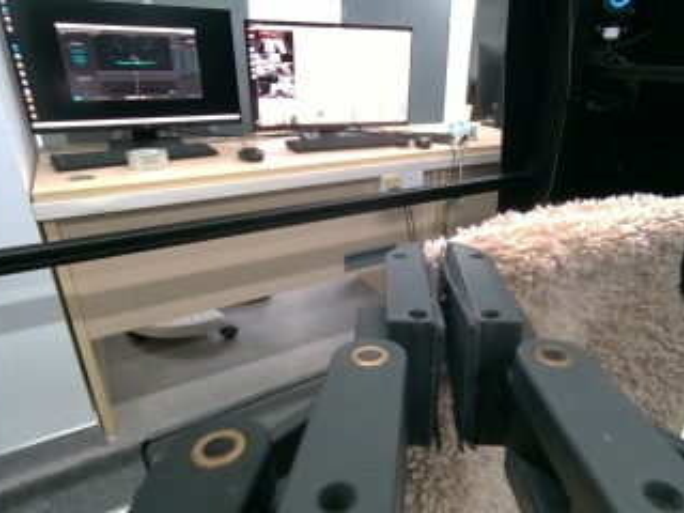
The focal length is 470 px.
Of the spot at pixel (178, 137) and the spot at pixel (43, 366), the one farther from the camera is the spot at pixel (178, 137).
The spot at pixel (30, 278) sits 1.17 m from the camera.
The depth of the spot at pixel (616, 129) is 1.38 m.
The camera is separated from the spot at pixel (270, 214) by 1.04 m.
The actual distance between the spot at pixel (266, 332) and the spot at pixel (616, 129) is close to 1.46 m.
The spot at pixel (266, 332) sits 1.91 m from the camera.
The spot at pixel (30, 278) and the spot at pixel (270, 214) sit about 0.61 m from each other.
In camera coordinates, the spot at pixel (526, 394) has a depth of 0.06 m.
